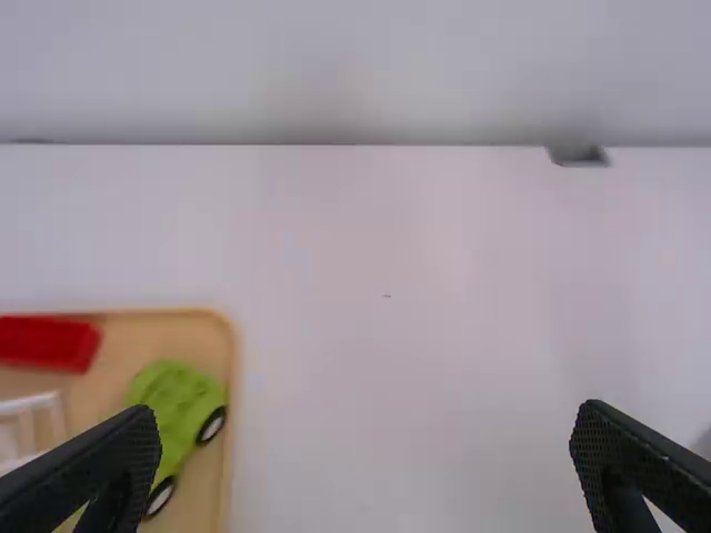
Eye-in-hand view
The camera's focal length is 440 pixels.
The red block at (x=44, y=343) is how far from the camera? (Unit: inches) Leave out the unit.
11.6
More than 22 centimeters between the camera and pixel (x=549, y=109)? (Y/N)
Y
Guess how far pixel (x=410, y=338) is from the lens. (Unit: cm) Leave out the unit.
34.3
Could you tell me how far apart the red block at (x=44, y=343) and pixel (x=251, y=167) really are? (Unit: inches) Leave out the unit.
9.1
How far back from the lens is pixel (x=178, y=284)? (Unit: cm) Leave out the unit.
35.3
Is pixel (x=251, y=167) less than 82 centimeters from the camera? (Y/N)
Y
